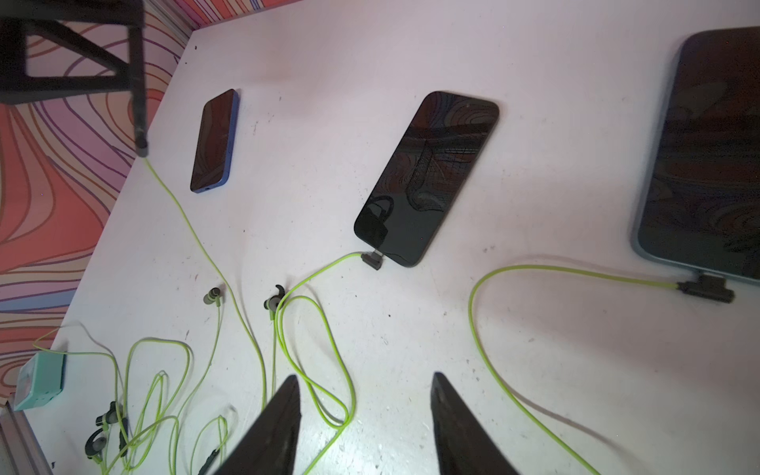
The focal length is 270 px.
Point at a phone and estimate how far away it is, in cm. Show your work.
Position in the image: (431, 162)
Endpoints: (380, 252), (468, 96)
Size in pixels = √((468 - 380)² + (252 - 96)²) = 179 px
Physical size ≈ 15.2 cm
Distance = focal length · physical size / size in pixels = 270 · 15.2 / 179 = 22.9 cm
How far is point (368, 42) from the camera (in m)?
0.321
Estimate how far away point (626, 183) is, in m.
0.179
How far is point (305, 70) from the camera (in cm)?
35.9
